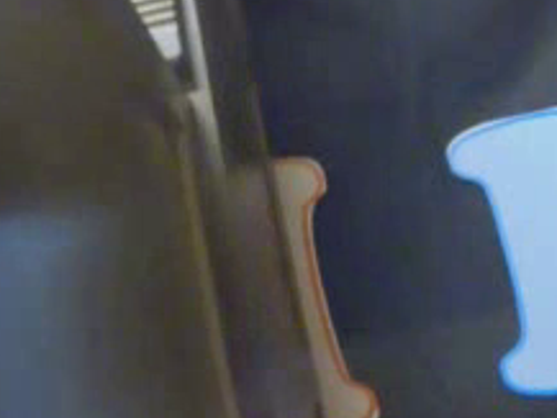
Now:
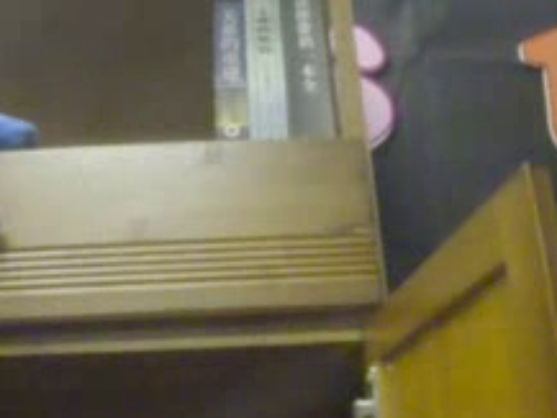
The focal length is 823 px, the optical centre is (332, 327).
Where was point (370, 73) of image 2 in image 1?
out of view
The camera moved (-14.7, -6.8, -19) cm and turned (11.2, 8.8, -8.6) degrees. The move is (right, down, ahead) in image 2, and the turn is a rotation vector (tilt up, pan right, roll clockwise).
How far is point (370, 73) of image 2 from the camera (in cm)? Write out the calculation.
In image 1: out of view, so can't triangulate
Depth ≈ 109.8 cm
